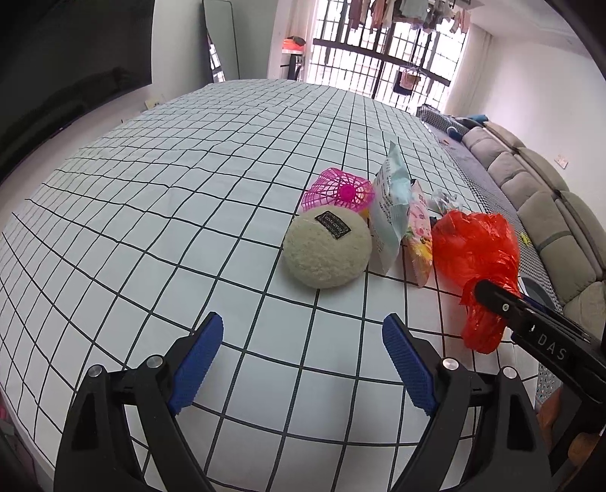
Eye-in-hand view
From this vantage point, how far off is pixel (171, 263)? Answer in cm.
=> 17.2 centimeters
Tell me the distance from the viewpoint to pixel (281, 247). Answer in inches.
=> 8.0 inches
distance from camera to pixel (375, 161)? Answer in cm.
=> 35.2 centimeters
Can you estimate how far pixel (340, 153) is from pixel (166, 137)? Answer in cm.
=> 31.0 centimeters
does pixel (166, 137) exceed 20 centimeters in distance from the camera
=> Yes
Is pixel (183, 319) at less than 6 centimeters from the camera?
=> No
